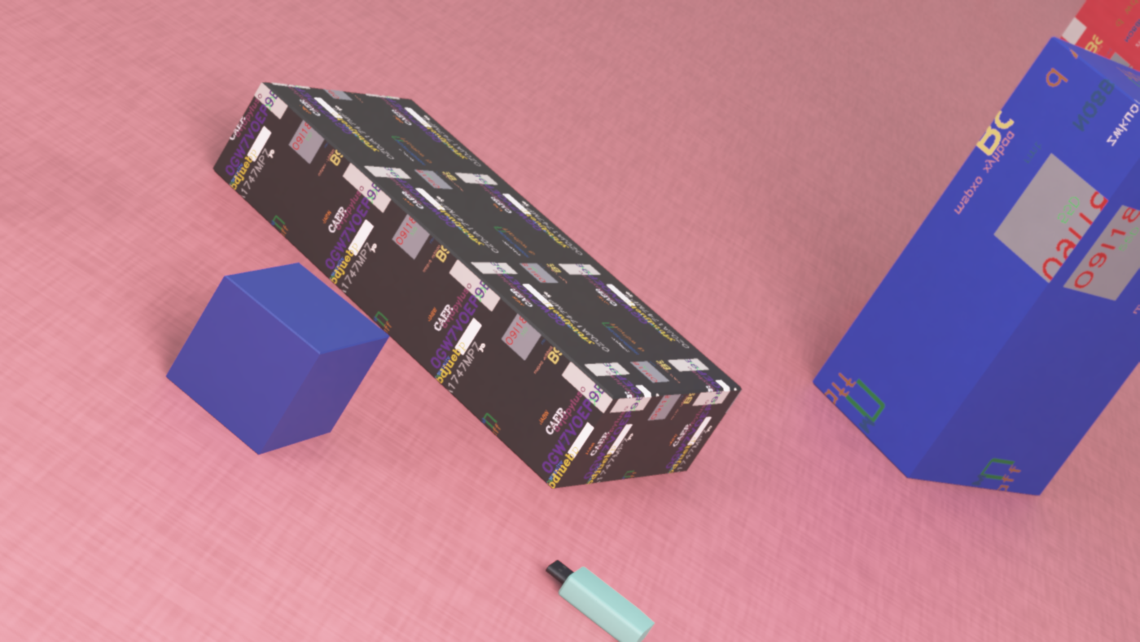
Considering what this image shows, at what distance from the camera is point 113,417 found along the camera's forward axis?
2.087 feet

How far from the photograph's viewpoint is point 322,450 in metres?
0.69

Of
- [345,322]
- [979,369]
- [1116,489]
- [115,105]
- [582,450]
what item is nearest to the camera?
[345,322]

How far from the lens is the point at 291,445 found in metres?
0.68

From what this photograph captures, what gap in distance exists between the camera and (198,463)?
64.0cm

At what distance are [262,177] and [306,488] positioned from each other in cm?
17.8

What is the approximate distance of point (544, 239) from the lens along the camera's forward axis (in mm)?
830

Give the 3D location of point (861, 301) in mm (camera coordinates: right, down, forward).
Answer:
(136, -9, 1125)

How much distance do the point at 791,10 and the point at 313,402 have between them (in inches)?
40.29

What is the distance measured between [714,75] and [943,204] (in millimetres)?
419

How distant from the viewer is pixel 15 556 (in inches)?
21.84

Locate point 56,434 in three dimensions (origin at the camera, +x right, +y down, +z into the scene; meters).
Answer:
(-0.130, 0.029, 0.612)

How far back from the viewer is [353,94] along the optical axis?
2.788 ft

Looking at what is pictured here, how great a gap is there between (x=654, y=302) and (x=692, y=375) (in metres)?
0.17

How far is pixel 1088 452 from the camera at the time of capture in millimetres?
1119

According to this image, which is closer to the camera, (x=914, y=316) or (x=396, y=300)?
(x=396, y=300)

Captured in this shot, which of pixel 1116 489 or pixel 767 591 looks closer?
pixel 767 591
